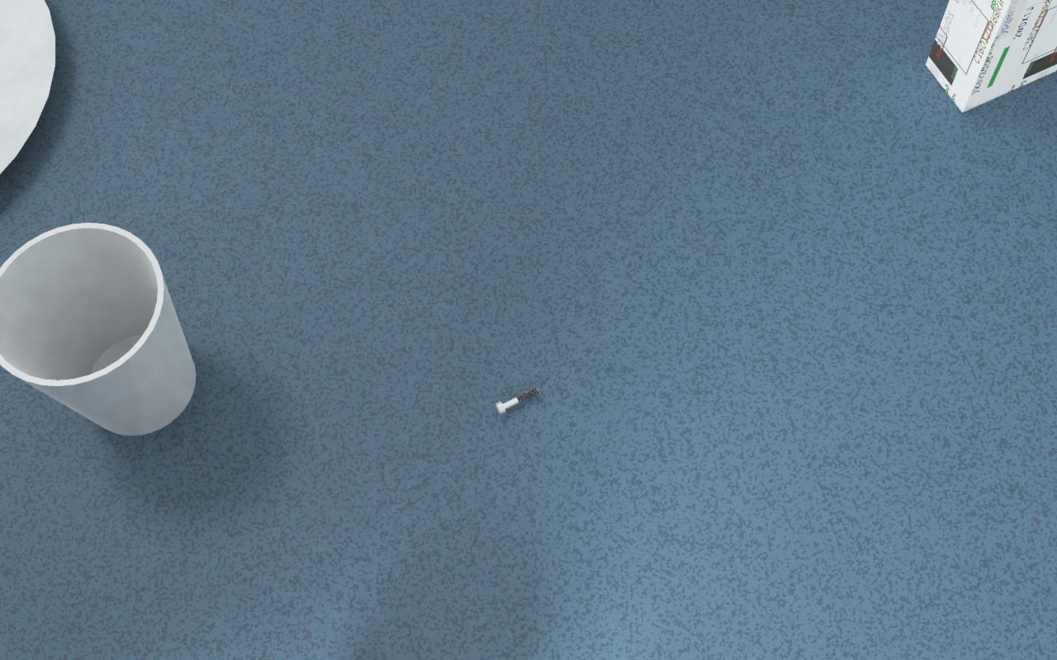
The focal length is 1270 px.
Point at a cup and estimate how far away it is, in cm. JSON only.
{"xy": [93, 322], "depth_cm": 69.3}
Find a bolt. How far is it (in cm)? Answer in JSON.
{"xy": [514, 401], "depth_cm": 68.5}
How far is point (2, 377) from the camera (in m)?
0.71
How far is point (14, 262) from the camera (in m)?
0.63
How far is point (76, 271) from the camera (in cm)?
66.0
